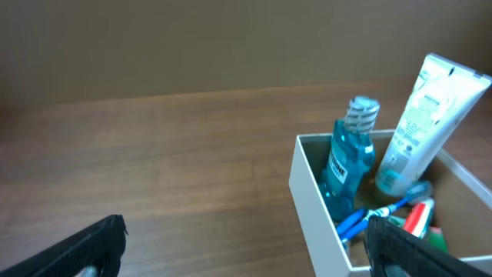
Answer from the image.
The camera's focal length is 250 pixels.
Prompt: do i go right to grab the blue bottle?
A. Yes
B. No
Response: A

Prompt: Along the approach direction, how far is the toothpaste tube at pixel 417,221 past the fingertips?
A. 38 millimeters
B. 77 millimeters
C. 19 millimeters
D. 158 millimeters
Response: D

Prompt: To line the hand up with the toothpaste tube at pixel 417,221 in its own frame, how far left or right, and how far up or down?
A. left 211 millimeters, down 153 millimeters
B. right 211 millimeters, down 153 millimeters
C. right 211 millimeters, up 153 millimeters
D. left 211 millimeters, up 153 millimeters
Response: B

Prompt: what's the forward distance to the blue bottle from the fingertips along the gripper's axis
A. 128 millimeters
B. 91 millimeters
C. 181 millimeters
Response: C

